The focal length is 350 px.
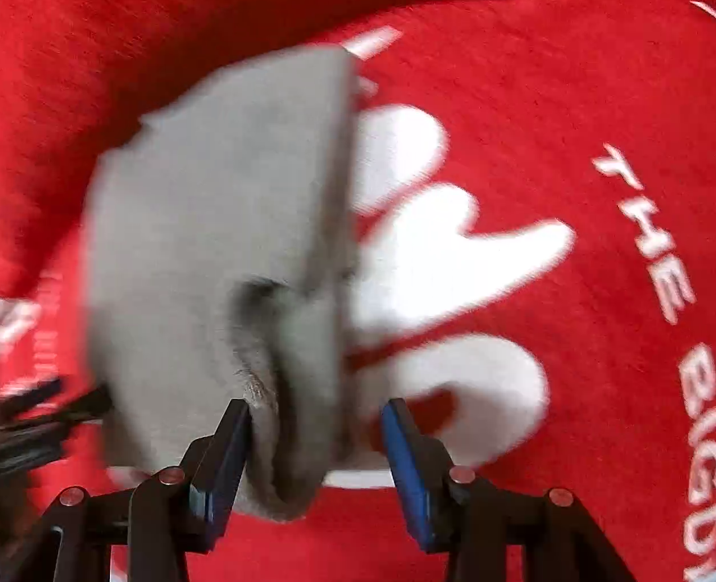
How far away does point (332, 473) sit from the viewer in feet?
0.492

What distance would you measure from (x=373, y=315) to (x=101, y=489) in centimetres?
30.0

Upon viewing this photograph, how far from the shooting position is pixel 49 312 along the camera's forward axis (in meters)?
0.333

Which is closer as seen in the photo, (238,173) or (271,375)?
(271,375)

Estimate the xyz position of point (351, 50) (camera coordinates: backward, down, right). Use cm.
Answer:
(-21.2, -17.4, 0.1)

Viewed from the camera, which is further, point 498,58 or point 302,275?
point 498,58

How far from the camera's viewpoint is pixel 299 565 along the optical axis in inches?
5.77

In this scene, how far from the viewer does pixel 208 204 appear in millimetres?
161

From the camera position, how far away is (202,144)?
18.0cm

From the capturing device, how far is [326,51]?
0.169 meters

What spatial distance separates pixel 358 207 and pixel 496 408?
114 millimetres

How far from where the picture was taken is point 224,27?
19.5cm

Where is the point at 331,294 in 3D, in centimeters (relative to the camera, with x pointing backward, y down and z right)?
(-13.4, 0.1, -1.0)

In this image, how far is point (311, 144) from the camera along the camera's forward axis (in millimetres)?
144

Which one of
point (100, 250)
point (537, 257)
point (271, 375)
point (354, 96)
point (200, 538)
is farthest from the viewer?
point (100, 250)

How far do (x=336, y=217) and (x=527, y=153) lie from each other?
0.347 feet

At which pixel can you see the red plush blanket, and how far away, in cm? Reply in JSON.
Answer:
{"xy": [551, 103], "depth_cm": 16.3}
